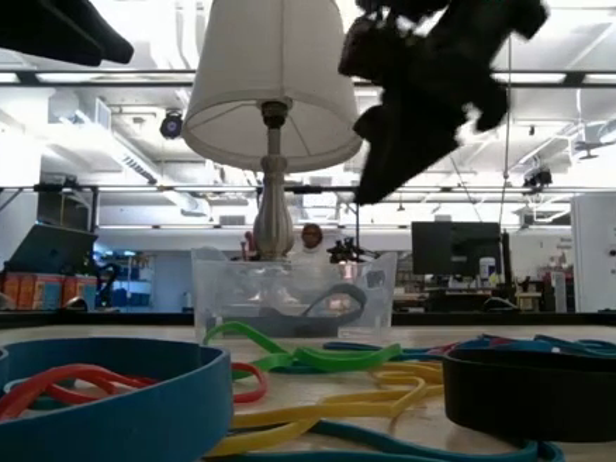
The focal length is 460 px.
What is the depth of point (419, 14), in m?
0.40
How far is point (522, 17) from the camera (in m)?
0.38
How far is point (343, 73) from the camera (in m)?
0.39
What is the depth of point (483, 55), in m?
0.36
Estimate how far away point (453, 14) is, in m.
0.36
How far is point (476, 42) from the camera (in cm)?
35.5
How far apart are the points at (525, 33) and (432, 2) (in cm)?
8.8
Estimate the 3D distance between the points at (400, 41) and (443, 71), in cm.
6.4
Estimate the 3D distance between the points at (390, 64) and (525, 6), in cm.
12.5
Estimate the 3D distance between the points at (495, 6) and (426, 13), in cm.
5.7
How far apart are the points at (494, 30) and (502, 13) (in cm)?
1.5
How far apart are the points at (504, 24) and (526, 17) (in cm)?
3.3
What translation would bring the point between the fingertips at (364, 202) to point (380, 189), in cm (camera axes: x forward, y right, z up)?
-2.0, 1.0, 0.7
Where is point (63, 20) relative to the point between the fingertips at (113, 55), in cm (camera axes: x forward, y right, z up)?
-2.7, -1.3, 0.6
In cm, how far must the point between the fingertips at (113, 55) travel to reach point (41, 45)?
3.6
